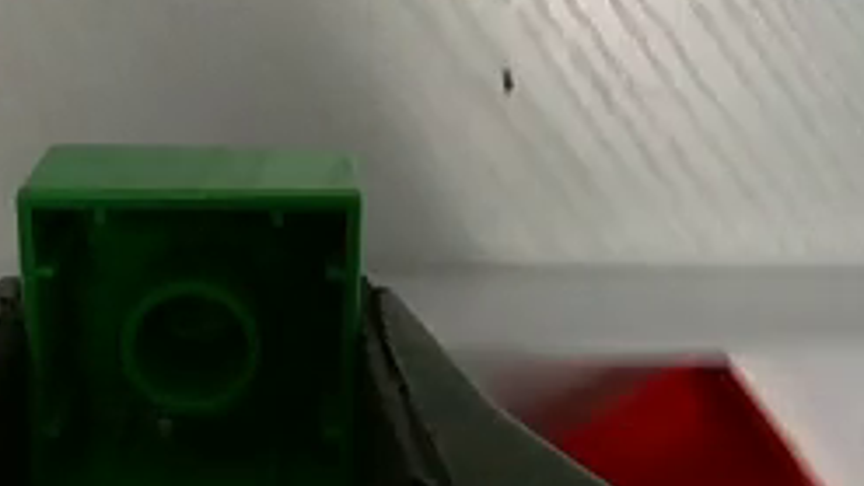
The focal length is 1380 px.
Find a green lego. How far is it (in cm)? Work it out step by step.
Position in the image: (190, 274)
Edge pixels: (29, 326), (358, 326)
Apparent size = 358 − 29 = 329 px
Actual size ≈ 3.1 cm
Depth = focal length × actual size / apparent size = 1380 × 3.1 / 329 = 13.0 cm
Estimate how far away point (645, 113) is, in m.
0.203
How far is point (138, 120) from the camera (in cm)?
20.9
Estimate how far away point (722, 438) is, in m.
0.171
